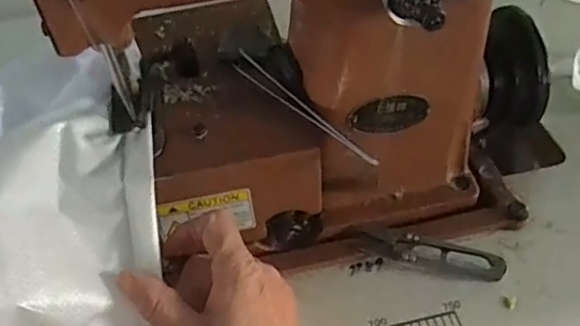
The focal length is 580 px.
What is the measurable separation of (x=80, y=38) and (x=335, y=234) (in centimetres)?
21.3

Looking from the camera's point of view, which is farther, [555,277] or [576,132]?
[576,132]

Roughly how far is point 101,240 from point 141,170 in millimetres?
47

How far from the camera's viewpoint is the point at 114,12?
303mm

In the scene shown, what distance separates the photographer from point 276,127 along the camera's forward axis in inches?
15.54

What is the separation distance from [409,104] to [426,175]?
7.3cm

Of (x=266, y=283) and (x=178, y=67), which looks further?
(x=178, y=67)

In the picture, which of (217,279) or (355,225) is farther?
(355,225)

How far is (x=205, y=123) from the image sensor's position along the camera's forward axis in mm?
378

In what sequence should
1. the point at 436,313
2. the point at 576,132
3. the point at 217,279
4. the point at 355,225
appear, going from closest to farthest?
1. the point at 217,279
2. the point at 436,313
3. the point at 355,225
4. the point at 576,132

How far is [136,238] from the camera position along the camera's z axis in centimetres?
33.8

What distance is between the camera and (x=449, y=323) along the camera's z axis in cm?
36.9

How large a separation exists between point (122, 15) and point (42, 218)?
0.393 feet

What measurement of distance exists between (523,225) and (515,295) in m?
0.057

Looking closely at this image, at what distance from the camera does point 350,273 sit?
0.404 m

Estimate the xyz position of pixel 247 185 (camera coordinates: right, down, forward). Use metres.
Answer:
(-0.027, 0.014, 0.367)

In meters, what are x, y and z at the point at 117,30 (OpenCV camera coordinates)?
(-0.092, -0.070, 0.311)

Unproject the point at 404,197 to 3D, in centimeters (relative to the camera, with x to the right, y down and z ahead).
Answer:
(8.3, 2.5, 42.6)

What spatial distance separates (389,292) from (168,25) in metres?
0.264

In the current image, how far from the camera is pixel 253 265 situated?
323 millimetres

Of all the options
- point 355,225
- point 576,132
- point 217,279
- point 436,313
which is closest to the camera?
point 217,279

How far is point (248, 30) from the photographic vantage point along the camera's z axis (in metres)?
0.443

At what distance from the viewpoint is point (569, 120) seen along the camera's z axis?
477mm
